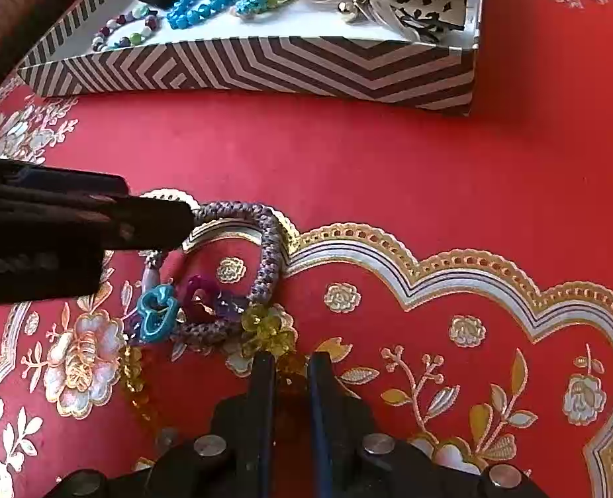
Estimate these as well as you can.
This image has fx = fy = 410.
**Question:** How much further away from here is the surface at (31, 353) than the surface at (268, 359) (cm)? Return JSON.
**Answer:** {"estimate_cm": 4.5}

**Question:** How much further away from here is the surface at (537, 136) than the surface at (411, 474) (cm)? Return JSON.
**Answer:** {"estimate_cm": 8.4}

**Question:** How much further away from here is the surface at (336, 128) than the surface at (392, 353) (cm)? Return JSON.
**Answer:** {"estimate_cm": 5.0}

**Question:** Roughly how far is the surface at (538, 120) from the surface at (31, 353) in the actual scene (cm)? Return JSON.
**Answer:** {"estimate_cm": 25.8}

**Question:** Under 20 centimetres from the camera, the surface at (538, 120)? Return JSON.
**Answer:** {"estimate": true}

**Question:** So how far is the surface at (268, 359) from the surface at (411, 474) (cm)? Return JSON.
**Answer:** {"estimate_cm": 5.7}

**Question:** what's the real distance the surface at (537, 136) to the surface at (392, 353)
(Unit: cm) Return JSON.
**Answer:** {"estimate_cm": 11.3}

